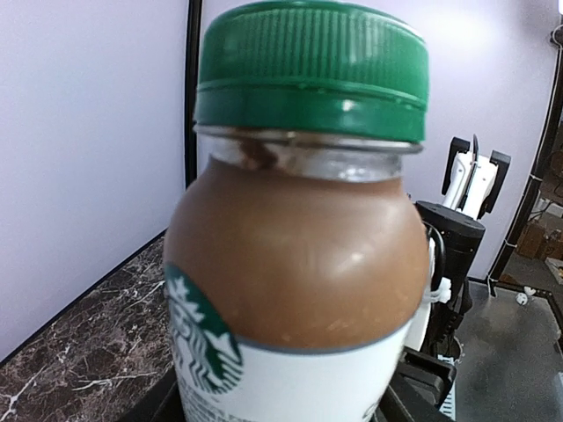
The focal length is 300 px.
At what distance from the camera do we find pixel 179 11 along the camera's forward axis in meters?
0.71

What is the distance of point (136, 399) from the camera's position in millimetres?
68

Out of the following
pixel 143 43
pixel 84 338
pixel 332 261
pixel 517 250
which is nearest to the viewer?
pixel 332 261

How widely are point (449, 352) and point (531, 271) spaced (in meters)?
2.58

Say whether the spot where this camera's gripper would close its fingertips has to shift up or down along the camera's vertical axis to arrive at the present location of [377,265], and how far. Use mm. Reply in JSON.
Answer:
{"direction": "up", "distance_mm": 45}

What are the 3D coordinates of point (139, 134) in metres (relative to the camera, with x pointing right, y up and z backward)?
(-0.358, 0.204, -0.728)

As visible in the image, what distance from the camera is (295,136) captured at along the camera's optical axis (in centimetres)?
4.8

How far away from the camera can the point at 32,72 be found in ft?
1.28

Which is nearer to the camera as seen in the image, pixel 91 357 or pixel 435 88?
pixel 91 357

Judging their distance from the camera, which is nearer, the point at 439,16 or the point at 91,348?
the point at 91,348

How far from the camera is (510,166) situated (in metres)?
0.62

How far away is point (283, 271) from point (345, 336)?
0.01 m

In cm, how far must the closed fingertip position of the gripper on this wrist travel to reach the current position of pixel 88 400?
51.7

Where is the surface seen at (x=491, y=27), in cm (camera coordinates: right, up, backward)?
(51.9, 44.1, -49.5)

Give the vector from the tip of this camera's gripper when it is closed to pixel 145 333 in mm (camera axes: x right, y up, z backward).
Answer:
(-266, -195, -453)

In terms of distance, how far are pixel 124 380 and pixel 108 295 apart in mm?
244

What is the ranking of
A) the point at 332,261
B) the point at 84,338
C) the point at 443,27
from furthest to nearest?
the point at 443,27
the point at 84,338
the point at 332,261

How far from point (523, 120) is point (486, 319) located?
522mm

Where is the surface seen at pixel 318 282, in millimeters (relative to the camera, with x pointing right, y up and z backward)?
(7, -11, -46)

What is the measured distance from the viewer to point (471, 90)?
23.15 inches

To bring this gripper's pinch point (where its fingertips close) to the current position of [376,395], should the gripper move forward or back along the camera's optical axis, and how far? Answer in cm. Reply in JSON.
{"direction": "back", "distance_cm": 3.6}

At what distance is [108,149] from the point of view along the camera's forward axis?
0.64m

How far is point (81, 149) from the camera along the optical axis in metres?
0.56

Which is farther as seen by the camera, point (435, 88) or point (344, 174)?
point (435, 88)

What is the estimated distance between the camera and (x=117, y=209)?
0.71m

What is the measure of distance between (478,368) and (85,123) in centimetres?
101.4

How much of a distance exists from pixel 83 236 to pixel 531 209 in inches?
45.25
